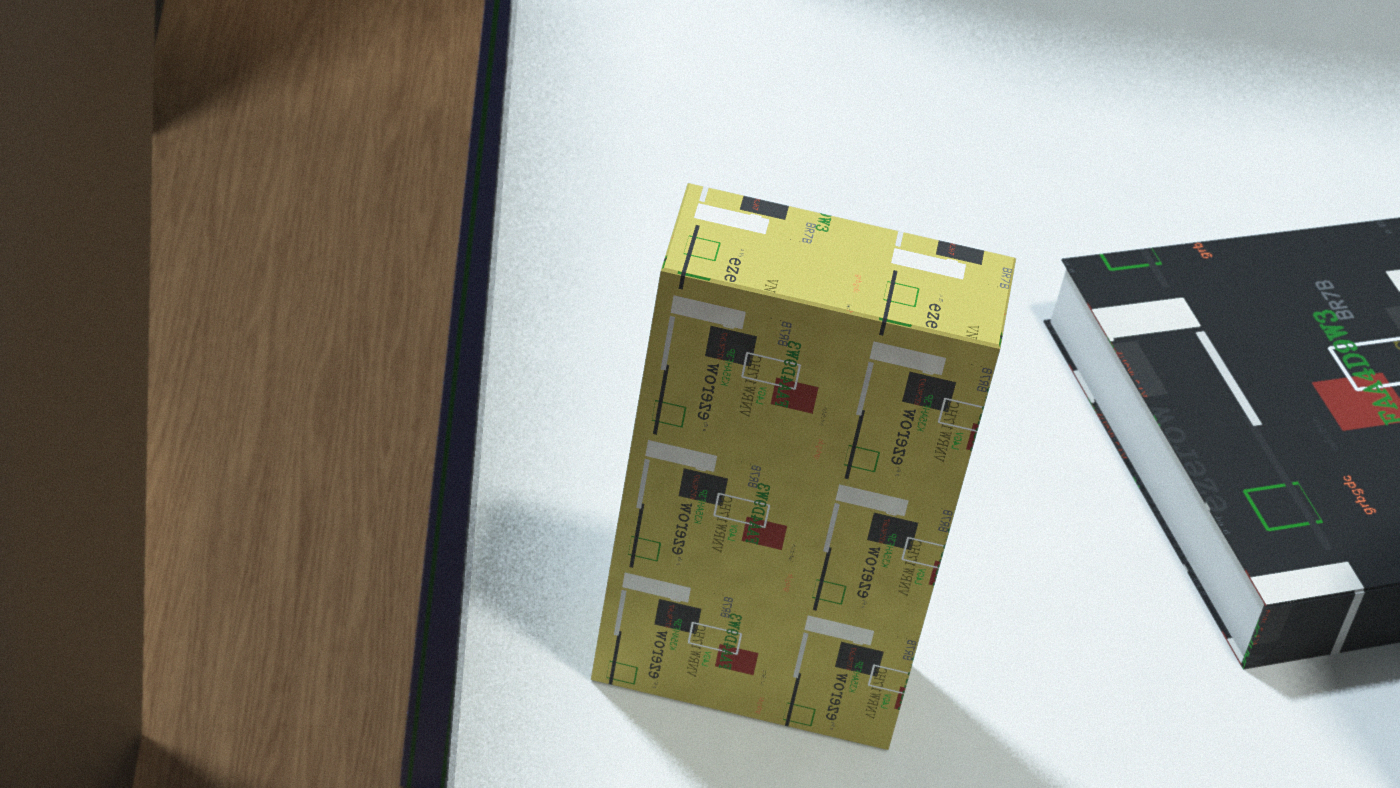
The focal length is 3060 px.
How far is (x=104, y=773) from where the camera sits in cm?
147.7

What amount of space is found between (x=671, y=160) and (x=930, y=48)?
0.443 feet

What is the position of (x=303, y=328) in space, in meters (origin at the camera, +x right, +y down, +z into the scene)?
(-0.250, -0.041, 1.929)

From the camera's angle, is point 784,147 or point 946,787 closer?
point 946,787

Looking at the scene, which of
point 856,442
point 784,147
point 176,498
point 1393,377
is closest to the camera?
point 856,442

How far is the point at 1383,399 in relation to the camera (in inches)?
41.59

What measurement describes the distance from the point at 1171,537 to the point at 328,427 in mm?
919

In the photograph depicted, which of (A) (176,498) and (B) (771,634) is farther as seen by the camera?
(A) (176,498)

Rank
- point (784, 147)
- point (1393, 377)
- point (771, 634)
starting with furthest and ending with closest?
point (784, 147) → point (1393, 377) → point (771, 634)

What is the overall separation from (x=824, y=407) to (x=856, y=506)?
38 mm

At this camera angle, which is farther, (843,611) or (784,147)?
(784,147)

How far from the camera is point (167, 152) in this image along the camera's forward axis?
6.671ft

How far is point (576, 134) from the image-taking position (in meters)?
1.149

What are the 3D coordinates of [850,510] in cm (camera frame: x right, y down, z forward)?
(4.3, 3.4, 88.5)

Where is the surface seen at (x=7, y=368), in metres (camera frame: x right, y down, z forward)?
(-0.223, -0.008, 0.987)

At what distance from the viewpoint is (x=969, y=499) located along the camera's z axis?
3.403ft

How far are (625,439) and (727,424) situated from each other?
167 millimetres

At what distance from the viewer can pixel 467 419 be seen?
148.5 centimetres

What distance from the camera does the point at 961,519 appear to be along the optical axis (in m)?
1.030

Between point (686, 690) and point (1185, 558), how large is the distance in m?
0.189

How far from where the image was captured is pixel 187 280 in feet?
6.387

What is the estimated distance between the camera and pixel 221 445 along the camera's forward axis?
184.6 cm

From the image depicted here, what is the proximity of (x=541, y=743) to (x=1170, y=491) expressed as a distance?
241mm
